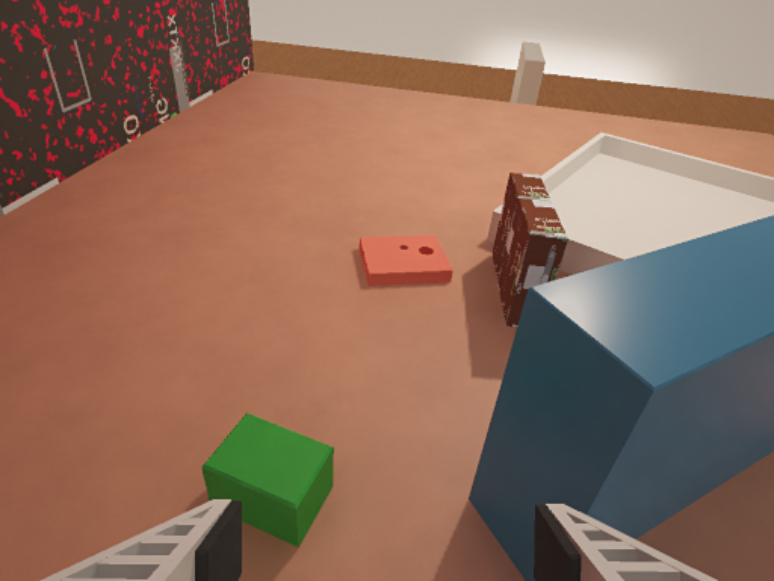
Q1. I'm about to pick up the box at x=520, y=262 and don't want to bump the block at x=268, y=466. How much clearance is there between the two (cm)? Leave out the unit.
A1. 19.2

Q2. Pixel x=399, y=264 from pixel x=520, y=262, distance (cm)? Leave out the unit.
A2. 11.1

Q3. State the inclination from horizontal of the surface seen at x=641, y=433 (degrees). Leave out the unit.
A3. 90

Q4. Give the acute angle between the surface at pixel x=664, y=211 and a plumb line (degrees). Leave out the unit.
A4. 90

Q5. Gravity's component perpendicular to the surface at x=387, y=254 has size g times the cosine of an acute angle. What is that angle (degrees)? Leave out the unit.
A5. 0

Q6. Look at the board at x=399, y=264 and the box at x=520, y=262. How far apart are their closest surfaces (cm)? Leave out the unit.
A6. 4.1

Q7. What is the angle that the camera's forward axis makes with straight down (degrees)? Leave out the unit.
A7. 54

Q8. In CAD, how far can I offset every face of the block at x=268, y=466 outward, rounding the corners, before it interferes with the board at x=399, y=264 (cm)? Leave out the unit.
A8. 18.3

